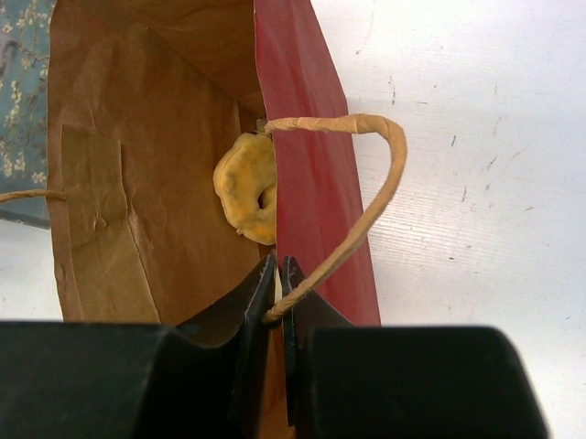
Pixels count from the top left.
Can you tell how far the spot at (431, 72) is from the camera?
a) 0.770 m
b) 0.397 m
=> b)
So how far is the spot at (41, 104) from the tray at pixel (18, 55)?
a) 0.044 m
b) 0.189 m
c) 0.021 m
d) 0.091 m
=> d)
How far is the spot at (41, 104) from where the picture was taken?
a) 0.512 m
b) 0.299 m
c) 0.878 m
d) 0.175 m
=> a)
How far is the tray at pixel (18, 55) from me, looking through this camera?
a) 0.527 m
b) 0.310 m
=> a)
What distance is the spot at (534, 220) from the camera at?
a) 0.183 m
b) 0.363 m
c) 0.092 m
d) 0.720 m
=> b)
Given the spot at (155, 76) and the spot at (502, 267), return the one farther from the camera.
a) the spot at (502, 267)
b) the spot at (155, 76)
=> a)
Does the spot at (320, 171) lie farther from the camera than the spot at (426, 111)?
a) Yes
b) No
=> b)
